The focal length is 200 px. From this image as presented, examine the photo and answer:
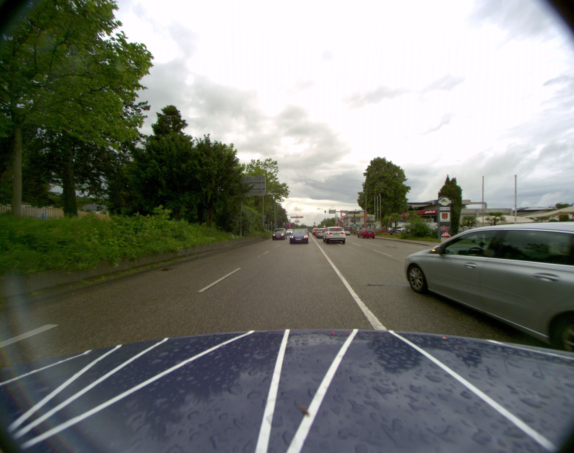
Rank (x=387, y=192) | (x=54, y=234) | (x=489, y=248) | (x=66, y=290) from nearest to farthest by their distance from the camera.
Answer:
(x=489, y=248)
(x=66, y=290)
(x=54, y=234)
(x=387, y=192)

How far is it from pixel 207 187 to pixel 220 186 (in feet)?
4.07

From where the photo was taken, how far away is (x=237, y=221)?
63.2 feet

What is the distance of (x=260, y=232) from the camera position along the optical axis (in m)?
28.4

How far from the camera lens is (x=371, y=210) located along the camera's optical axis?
153 feet

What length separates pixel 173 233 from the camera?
36.7ft

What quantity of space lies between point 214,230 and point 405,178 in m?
45.3

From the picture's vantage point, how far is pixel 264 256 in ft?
37.9

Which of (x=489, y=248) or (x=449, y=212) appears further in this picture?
(x=449, y=212)

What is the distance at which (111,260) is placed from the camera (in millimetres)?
6703

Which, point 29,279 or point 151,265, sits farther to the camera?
point 151,265

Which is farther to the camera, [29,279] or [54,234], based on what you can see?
[54,234]

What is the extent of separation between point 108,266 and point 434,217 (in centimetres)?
6164

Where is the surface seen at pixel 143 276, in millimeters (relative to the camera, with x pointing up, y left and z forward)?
(-1760, 5280, 7377)

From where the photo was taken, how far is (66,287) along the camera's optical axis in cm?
546

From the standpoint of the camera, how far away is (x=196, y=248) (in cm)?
1176

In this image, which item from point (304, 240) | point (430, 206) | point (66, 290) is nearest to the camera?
point (66, 290)

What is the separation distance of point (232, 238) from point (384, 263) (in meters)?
12.6

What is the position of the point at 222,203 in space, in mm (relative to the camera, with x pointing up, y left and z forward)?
(2103, 5497, 16753)

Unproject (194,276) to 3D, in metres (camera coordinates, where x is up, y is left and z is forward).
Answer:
(-1.74, 3.44, 7.39)

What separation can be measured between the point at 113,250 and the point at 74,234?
109 cm

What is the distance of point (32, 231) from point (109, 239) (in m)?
1.77

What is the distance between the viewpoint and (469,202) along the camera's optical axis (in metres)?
58.2
